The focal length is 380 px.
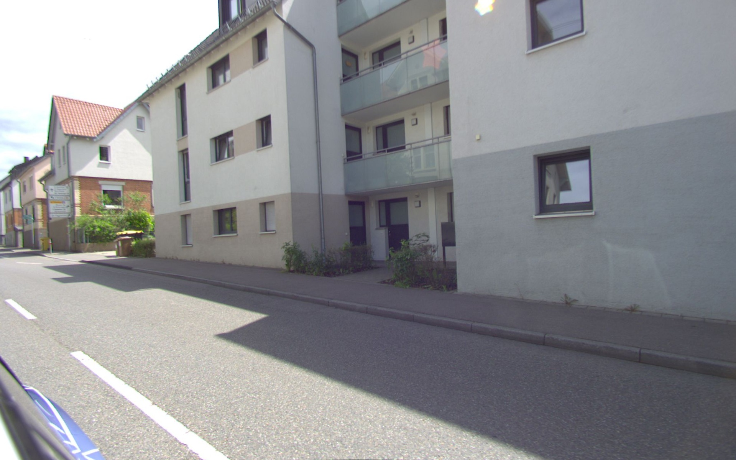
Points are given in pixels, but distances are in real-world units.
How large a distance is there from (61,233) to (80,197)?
460 cm

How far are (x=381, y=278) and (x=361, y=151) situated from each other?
6740 millimetres

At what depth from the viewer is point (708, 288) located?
17.4ft

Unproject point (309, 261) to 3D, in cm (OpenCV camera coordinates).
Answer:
(-160, 97, 1154)

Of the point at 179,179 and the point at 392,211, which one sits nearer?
the point at 392,211

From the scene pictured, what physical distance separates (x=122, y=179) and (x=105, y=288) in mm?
23602

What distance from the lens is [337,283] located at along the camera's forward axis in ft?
30.7

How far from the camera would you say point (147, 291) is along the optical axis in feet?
31.4

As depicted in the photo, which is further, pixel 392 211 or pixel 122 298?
pixel 392 211

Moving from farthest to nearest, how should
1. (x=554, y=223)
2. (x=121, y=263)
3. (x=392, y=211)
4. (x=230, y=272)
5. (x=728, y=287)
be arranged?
(x=121, y=263) > (x=392, y=211) > (x=230, y=272) > (x=554, y=223) > (x=728, y=287)

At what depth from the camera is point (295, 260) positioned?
1146 cm

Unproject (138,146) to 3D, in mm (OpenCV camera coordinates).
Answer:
(-17903, -6416, 30577)

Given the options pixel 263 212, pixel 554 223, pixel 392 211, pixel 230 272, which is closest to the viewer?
pixel 554 223

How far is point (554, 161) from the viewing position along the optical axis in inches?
284

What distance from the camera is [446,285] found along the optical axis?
805 centimetres

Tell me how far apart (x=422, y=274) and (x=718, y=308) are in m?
5.49

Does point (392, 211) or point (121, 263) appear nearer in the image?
point (392, 211)

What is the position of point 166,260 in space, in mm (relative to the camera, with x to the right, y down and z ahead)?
(-8725, 1398, 17044)

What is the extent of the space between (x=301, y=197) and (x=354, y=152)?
3.53m

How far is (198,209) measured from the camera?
16236 millimetres

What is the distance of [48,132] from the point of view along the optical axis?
2951 centimetres

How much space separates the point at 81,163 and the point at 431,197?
27.3m

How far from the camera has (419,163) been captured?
1184cm
